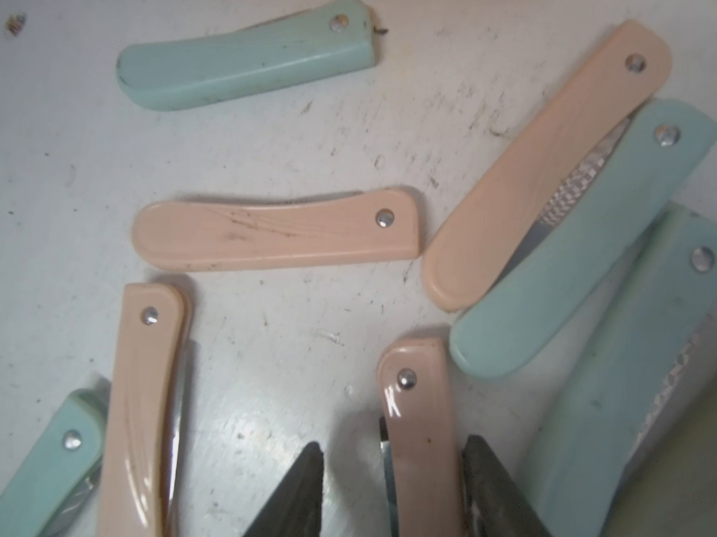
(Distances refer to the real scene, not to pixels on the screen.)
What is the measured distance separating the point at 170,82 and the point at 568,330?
15.6 cm

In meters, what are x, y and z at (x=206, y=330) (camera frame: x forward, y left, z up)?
(0.110, 0.053, -0.020)

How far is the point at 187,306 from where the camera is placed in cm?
10.9

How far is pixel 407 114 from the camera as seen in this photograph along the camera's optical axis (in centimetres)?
11.0

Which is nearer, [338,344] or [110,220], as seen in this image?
[338,344]

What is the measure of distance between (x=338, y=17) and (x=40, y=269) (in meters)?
0.145

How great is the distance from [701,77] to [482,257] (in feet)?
0.286

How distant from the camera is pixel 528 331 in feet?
0.293

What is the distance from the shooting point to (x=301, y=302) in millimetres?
106

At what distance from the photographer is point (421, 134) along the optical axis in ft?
0.355

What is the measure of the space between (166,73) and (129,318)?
0.277ft

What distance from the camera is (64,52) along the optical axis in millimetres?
138

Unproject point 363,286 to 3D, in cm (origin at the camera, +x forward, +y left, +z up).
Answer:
(10.3, -0.2, -0.6)

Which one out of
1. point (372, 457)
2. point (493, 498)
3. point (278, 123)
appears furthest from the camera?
point (278, 123)

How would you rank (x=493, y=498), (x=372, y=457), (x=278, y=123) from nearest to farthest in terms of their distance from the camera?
1. (x=493, y=498)
2. (x=372, y=457)
3. (x=278, y=123)

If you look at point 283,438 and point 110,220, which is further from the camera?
point 110,220

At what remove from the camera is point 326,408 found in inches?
3.92

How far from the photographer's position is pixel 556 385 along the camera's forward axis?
0.091m

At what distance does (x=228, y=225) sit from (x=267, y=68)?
54mm

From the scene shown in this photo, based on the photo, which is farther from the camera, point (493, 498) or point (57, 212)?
point (57, 212)

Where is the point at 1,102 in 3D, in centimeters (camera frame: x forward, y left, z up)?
(14.0, 15.6, 6.7)

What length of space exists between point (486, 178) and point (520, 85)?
0.115ft

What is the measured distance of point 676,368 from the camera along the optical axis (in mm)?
81
